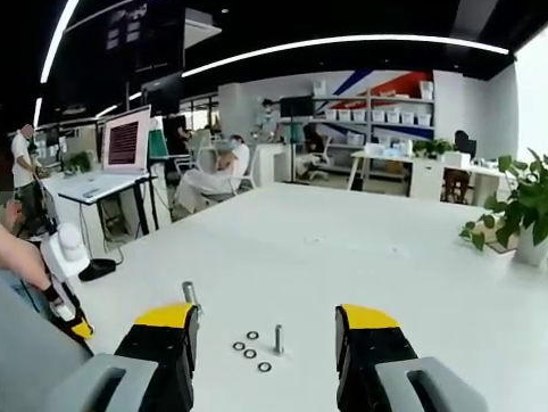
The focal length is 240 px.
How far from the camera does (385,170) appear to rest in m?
4.70

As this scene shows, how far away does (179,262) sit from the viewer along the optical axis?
53.9 centimetres

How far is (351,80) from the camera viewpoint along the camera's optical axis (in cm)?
491.5

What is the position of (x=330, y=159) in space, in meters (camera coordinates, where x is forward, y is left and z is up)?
(5.546, -1.346, 1.087)

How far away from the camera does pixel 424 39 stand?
2.46m

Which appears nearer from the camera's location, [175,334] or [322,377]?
[175,334]

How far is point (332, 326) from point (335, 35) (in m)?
4.12

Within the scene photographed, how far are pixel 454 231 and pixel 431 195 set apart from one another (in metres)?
2.30

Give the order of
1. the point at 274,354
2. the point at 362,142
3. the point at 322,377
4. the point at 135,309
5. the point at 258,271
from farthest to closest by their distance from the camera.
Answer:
the point at 362,142
the point at 258,271
the point at 135,309
the point at 274,354
the point at 322,377

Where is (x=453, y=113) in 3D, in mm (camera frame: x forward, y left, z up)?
(3786, -3862, 1933)

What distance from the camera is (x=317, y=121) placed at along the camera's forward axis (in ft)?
18.24

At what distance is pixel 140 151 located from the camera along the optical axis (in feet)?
2.37

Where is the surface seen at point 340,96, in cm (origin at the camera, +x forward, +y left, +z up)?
(513.0, -160.7, 258.0)

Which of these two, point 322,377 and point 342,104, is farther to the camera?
point 342,104

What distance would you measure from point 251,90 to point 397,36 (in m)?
4.16

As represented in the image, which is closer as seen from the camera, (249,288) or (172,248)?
(249,288)

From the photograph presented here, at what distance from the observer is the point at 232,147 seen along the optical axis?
272.6 centimetres

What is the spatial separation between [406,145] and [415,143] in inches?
7.53

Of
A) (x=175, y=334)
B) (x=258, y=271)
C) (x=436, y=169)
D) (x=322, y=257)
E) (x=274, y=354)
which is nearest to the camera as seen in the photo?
(x=175, y=334)

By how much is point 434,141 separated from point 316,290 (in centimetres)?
335.2

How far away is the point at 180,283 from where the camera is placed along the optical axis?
0.45 m

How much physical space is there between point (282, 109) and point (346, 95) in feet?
6.77

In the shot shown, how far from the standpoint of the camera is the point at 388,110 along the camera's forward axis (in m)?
4.56
